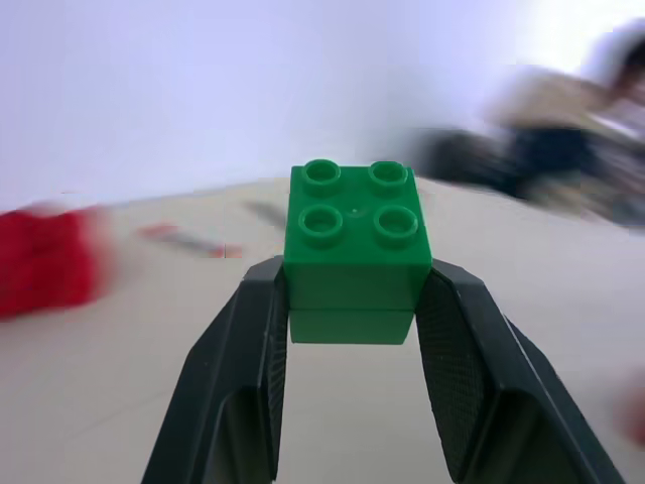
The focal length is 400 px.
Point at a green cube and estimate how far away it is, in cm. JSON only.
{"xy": [355, 248], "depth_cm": 8.7}
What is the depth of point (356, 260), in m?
0.085
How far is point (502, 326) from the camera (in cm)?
6.6
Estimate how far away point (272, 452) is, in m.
0.066
